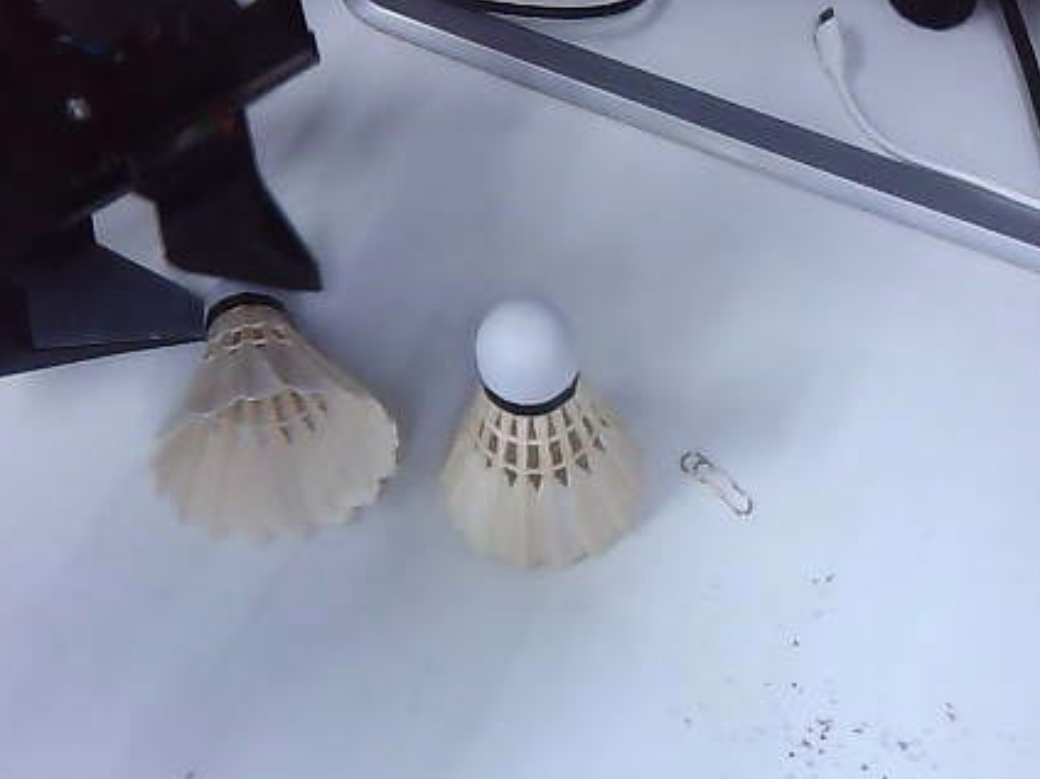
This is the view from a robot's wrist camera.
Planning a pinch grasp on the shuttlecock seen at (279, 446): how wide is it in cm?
6.4
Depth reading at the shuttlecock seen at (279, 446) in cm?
33.6
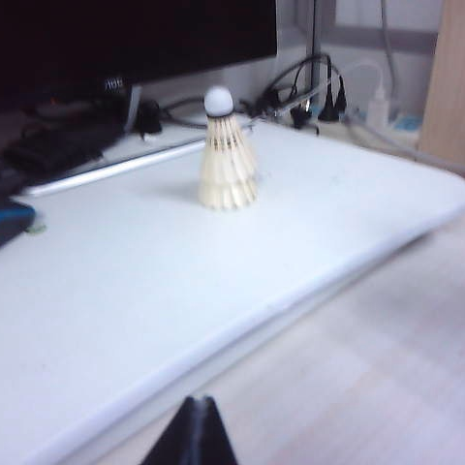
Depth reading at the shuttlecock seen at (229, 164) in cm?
41.9
